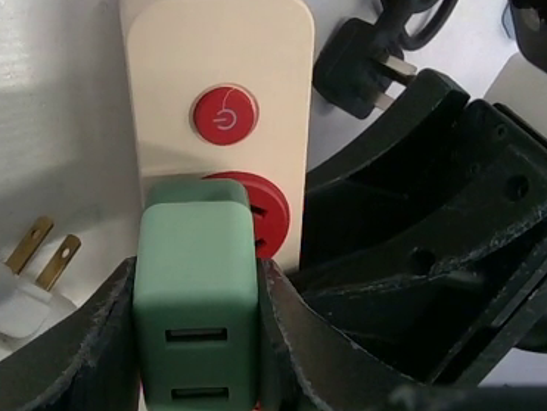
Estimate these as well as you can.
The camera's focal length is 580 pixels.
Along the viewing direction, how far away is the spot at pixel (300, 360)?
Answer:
about 8.4 centimeters
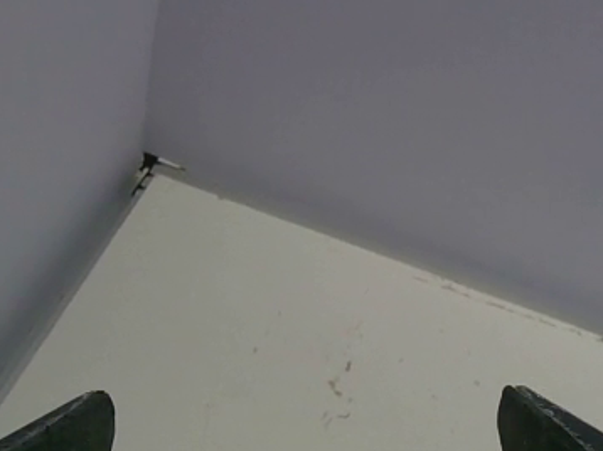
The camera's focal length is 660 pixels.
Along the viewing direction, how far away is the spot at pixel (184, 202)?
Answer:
about 87.8 centimeters
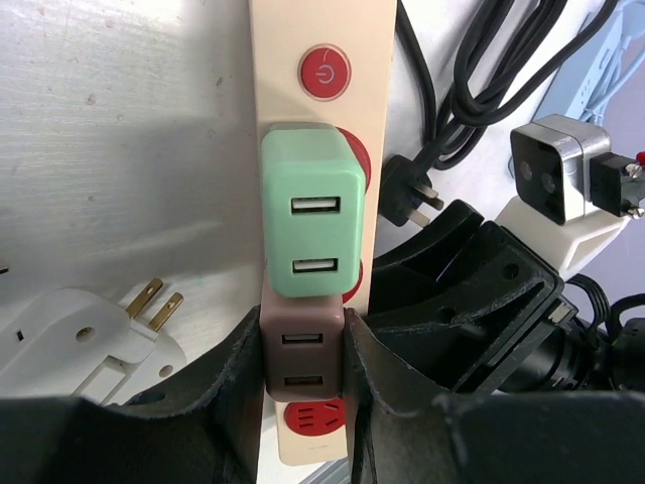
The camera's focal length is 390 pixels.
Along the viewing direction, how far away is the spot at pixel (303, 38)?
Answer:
about 11.4 centimeters
